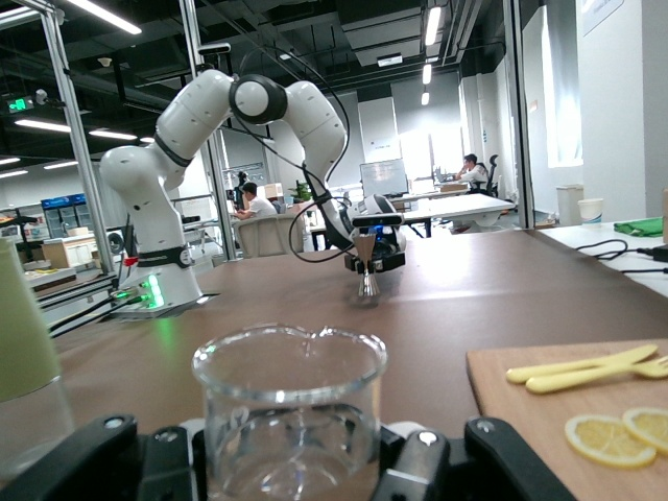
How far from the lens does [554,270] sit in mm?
858

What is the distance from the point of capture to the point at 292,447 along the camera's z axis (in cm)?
12.2

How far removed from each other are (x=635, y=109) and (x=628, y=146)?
226mm

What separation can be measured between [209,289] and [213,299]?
14.1 cm

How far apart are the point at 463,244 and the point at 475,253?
0.161 meters

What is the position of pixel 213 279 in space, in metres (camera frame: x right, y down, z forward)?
(-0.403, 0.088, 1.320)

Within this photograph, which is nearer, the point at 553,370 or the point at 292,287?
the point at 553,370

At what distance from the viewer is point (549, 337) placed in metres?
0.544

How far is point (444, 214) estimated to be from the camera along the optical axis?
2576 mm

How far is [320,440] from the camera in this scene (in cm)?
12.3

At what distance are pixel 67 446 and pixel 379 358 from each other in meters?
0.094

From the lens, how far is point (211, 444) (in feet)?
0.402

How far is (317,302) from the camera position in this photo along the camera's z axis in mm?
875

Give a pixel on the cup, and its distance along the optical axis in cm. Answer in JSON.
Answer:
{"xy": [289, 401], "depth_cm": 11.9}

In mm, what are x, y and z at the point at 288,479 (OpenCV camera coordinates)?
(-14, 68, 121)

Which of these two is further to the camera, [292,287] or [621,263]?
[292,287]

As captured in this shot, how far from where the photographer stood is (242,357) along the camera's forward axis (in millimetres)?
141

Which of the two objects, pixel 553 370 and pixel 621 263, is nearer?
pixel 553 370
